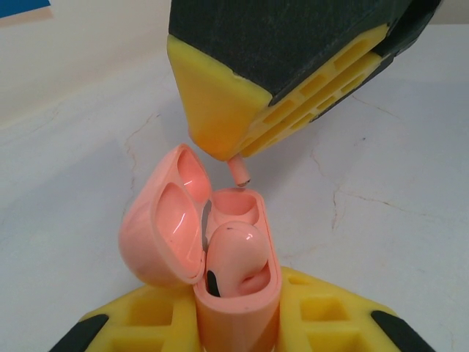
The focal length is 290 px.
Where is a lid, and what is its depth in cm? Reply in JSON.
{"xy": [152, 235], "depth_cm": 5.6}
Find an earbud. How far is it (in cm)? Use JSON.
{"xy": [238, 251], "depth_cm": 6.8}
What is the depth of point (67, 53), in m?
0.501
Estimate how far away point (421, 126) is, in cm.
26.3
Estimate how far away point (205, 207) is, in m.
0.096
